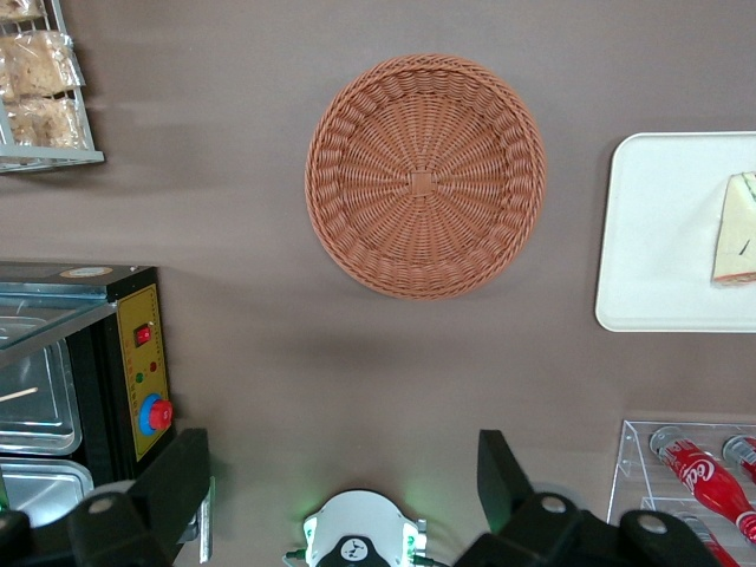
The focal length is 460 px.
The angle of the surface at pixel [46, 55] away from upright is 84 degrees.
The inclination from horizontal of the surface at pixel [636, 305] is 0 degrees.
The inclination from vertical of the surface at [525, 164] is 28 degrees.
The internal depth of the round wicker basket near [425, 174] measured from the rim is 4.6 cm.
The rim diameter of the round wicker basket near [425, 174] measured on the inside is 27.4 cm.
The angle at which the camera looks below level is 76 degrees.
